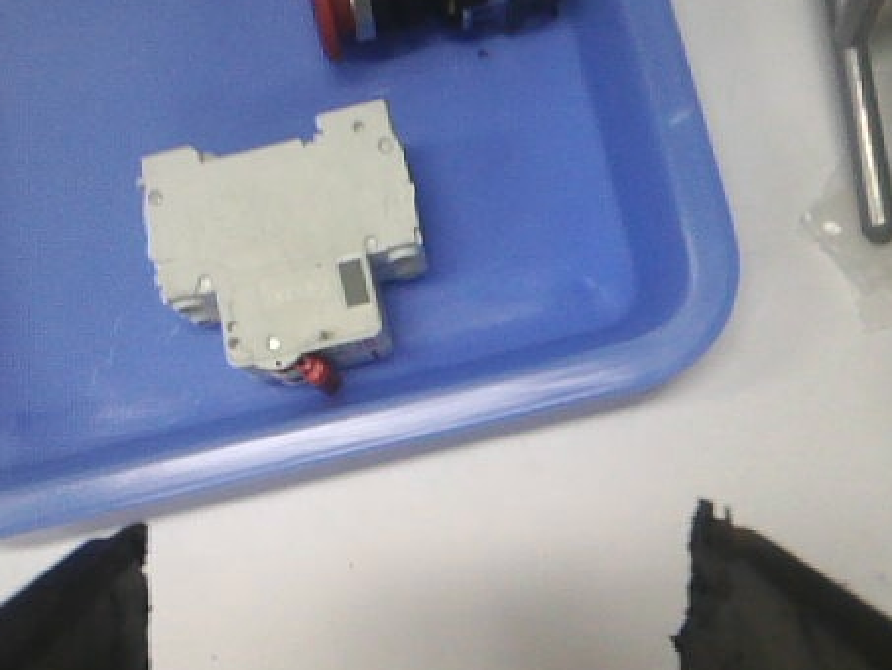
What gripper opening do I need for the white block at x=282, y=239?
Around 7.5 centimetres, I'd say.
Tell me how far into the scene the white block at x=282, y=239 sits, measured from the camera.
That's 27.2 centimetres.
